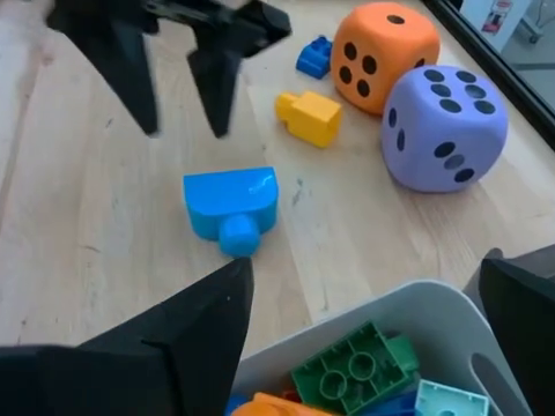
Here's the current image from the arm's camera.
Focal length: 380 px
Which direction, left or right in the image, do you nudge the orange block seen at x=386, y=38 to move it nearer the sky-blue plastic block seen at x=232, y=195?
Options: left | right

left

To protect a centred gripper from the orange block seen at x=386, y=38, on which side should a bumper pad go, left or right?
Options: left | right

right

